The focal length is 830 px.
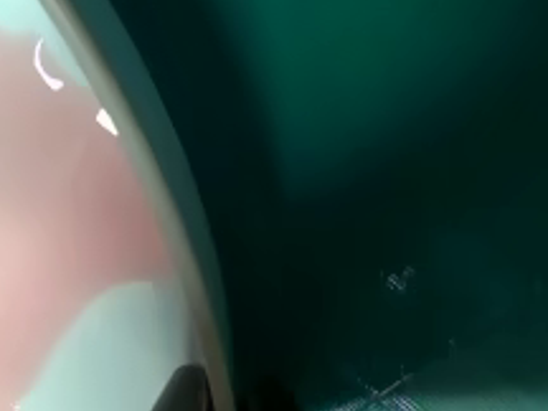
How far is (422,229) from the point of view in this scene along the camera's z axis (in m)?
0.090

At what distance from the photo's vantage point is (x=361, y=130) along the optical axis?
85 mm

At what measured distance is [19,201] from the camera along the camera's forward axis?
98 millimetres

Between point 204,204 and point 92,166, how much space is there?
0.013 metres

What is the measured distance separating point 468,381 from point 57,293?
0.165 feet

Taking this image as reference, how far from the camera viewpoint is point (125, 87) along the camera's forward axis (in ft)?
0.286

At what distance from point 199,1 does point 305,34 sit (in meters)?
0.011

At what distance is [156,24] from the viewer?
0.279 feet

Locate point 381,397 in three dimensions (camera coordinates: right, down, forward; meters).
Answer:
(0.013, 0.023, 0.103)

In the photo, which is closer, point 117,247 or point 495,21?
point 495,21

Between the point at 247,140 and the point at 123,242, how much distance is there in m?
0.020

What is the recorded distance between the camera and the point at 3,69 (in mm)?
90

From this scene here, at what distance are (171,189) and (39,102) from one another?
18 mm

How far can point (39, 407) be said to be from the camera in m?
0.113

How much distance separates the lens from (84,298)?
102 mm

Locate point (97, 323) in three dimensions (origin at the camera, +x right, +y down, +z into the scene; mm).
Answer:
(-22, 14, 103)

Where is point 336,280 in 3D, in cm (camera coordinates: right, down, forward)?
(0.7, 0.8, 9.6)

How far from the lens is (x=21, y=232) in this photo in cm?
10.0
